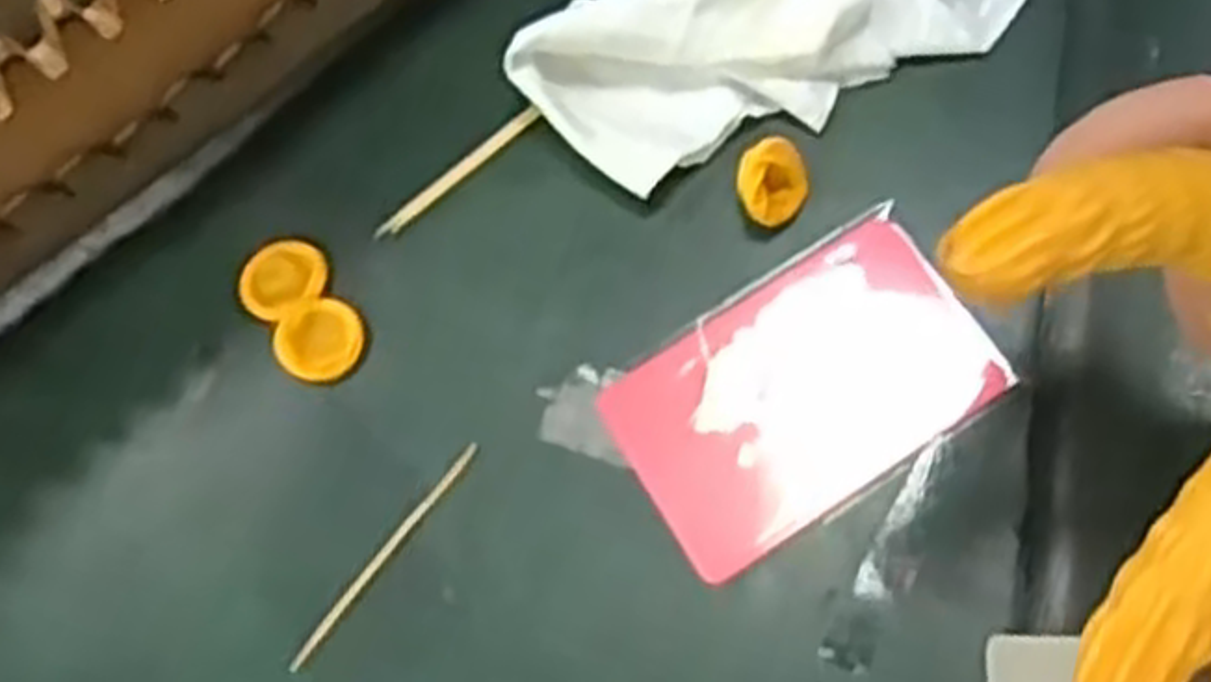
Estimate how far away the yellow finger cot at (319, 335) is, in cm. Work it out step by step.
Endpoints: (271, 340), (368, 340)
Physical size ≈ 2.4 cm
Size in the image = 368 - 271 = 97 px
Focal length ≈ 1390 px
Distance from the camera = focal length · physical size / size in the image = 1390 · 2.4 / 97 = 34.4 cm
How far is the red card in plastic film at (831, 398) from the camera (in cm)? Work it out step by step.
Endpoints: (647, 496), (954, 293)
Physical size ≈ 8.8 cm
Size in the image = √((954 - 647)² + (496 - 293)²) = 368 px
Distance from the camera = focal length · physical size / size in the image = 1390 · 8.8 / 368 = 33.2 cm
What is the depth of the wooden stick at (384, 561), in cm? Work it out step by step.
Endpoints: (475, 446), (289, 670)
Physical size ≈ 6.8 cm
Size in the image = √((475 - 289)² + (670 - 446)²) = 291 px
Distance from the camera = focal length · physical size / size in the image = 1390 · 6.8 / 291 = 32.5 cm
